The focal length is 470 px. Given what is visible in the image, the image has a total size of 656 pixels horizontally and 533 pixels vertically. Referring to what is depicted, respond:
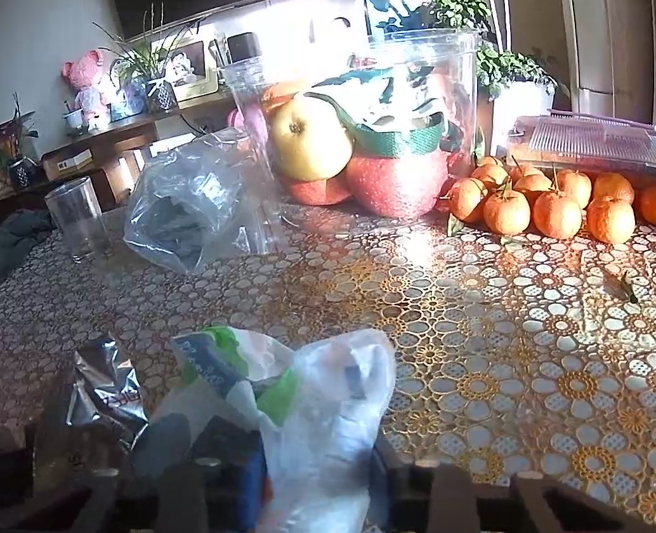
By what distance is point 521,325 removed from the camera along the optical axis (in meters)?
0.245

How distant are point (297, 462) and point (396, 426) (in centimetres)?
9.1

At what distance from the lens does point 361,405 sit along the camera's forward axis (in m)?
0.127

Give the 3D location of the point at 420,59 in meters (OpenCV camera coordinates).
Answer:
(0.069, -0.159, 0.330)

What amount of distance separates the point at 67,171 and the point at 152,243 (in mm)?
1829

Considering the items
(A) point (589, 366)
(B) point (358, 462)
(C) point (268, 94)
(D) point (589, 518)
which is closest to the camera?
(D) point (589, 518)

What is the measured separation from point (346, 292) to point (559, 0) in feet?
5.101

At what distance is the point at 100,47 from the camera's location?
181.6cm

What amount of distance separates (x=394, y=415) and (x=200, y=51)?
192.4cm

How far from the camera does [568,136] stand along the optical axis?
367 mm

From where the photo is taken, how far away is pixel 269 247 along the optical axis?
38.1 cm

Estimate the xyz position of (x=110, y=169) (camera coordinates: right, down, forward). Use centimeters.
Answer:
(-89.8, -42.8, 181.0)

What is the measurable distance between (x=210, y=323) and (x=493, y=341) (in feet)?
0.582

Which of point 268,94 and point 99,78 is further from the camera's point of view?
point 99,78

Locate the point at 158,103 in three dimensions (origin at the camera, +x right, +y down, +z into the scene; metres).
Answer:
(-0.638, -0.644, 1.666)

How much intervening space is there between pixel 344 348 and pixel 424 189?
0.818 feet

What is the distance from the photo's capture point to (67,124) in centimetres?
186.9

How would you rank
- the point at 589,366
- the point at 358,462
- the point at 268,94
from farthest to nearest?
1. the point at 268,94
2. the point at 589,366
3. the point at 358,462

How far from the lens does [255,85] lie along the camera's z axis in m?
0.434

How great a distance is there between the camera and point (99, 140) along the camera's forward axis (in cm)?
182.7

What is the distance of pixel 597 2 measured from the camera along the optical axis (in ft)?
3.595

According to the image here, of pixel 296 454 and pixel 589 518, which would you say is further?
pixel 296 454
